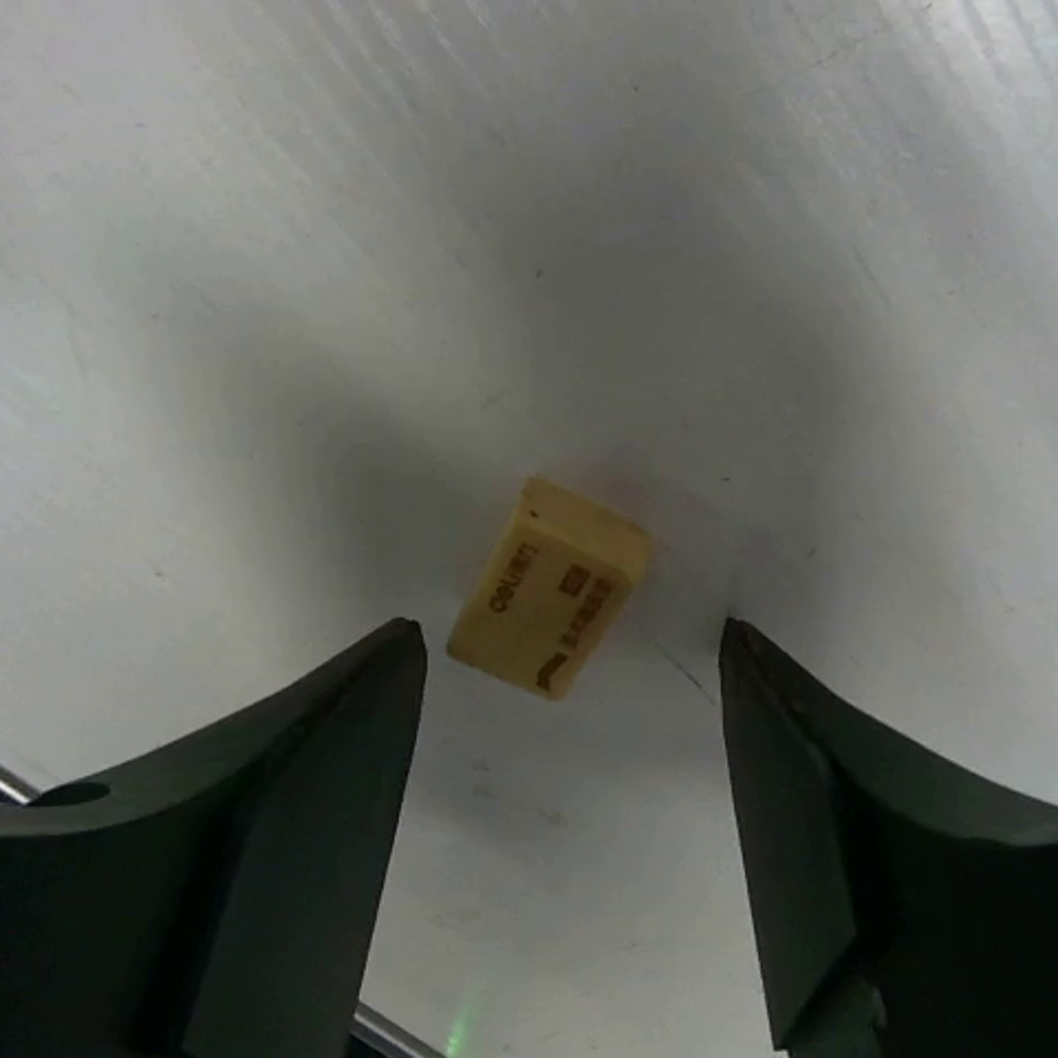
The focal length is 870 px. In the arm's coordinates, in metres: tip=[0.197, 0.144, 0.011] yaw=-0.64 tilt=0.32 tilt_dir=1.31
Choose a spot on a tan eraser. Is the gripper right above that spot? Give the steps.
Tan eraser: at (569, 560)
Going straight down, the gripper lands at: (570, 637)
Error right in the picture ≈ 0.001 m
Error up in the picture ≈ 0.022 m
Picture right, in the arm's axes = (cos(yaw), sin(yaw)) = (cos(-0.64), sin(-0.64)) = (0.802, -0.597)
Picture up, in the arm's axes = (-sin(yaw), cos(yaw)) = (0.597, 0.802)
Move = error right × picture right + error up × picture up = 0.001 × (0.802, -0.597) + 0.022 × (0.597, 0.802) = (0.014, 0.017) m
New position = tip + move = (0.197, 0.144) + (0.014, 0.017) = (0.211, 0.161) m
Distance to move = √(0.014² + 0.017²) = 0.022 m
Lined up (within 0.02 m)? 0.022 ≥ 0.02, so no
